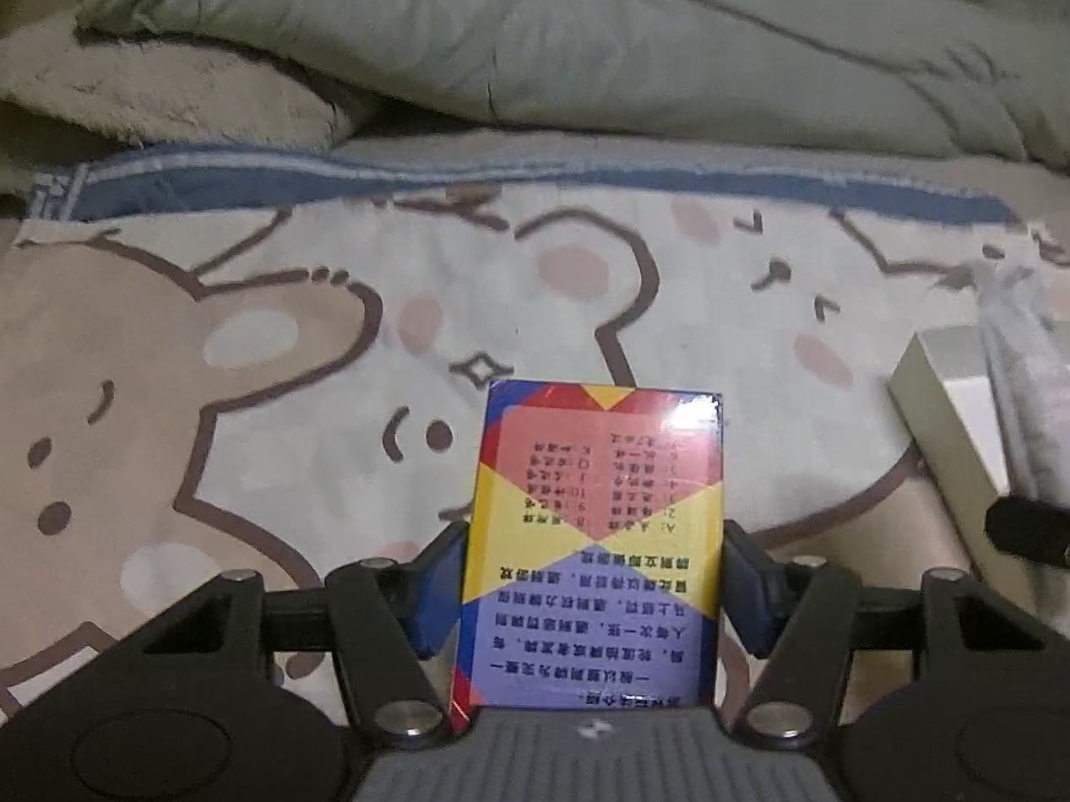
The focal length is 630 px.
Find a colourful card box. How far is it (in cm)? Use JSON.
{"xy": [592, 570], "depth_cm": 13.4}
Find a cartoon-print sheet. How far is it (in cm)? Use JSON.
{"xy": [160, 403], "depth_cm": 31.9}
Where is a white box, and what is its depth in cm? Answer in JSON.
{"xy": [953, 410], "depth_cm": 31.6}
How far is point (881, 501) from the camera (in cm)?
32.7
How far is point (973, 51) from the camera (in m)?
0.610
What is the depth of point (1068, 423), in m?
0.162
